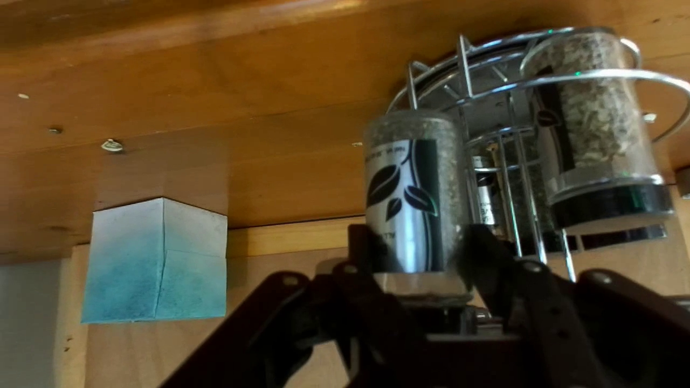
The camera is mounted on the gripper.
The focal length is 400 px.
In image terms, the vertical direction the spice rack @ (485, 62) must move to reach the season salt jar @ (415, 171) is down.
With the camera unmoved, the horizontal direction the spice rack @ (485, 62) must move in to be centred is left.
